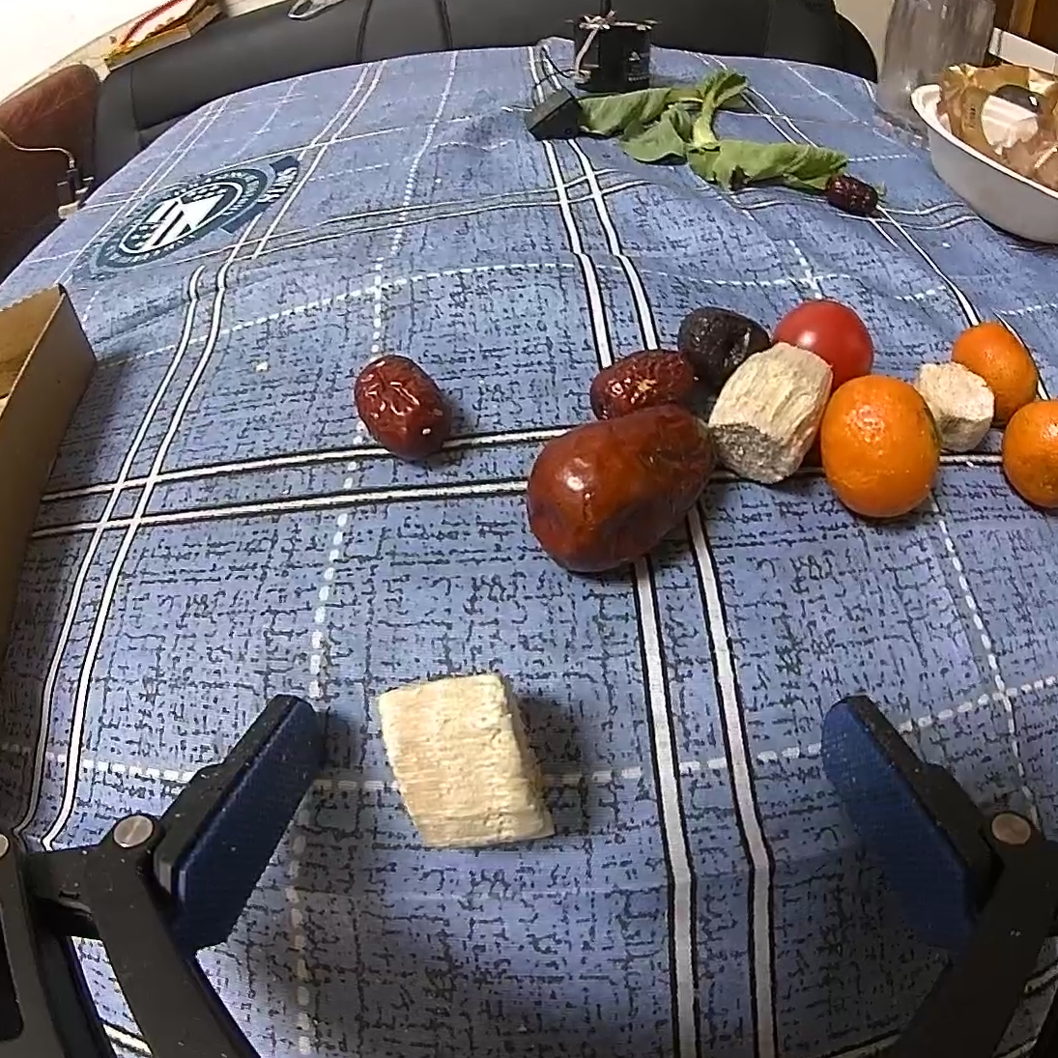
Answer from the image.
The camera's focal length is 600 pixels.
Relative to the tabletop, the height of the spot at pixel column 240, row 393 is 0.0 cm.
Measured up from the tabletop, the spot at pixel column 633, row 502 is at 2.0 cm.
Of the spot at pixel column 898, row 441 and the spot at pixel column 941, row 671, the spot at pixel column 941, row 671 is lower.
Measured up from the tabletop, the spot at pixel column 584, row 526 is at 1.8 cm.
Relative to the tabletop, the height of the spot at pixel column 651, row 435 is 2.4 cm.
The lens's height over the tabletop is 11.6 cm.
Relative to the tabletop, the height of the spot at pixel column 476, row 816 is 2.2 cm.
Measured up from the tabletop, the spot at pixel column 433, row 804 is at 2.3 cm.
